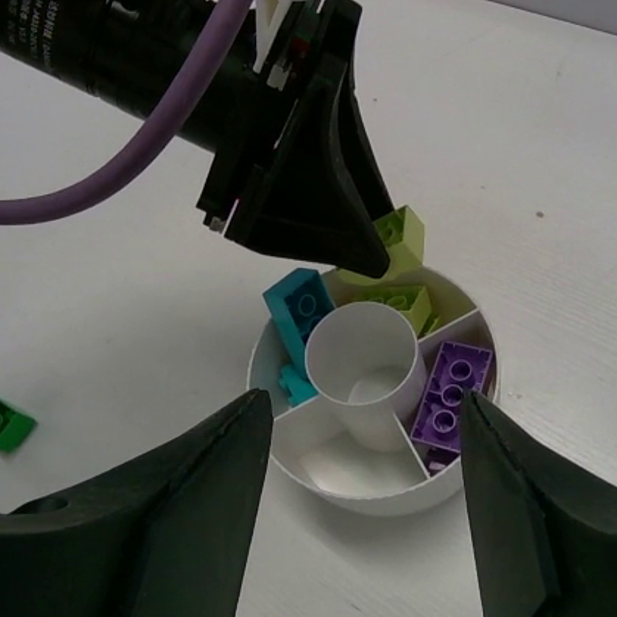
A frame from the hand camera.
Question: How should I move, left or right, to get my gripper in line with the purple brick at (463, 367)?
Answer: right

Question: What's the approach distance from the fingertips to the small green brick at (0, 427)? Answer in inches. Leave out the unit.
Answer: 5.7

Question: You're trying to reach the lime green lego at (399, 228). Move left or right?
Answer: right

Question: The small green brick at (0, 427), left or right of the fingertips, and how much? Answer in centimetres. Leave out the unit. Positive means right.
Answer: -29.9

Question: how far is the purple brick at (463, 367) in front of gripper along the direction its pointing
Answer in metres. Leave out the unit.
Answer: 0.122

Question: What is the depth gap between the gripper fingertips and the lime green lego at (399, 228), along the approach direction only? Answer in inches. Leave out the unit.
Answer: 6.6

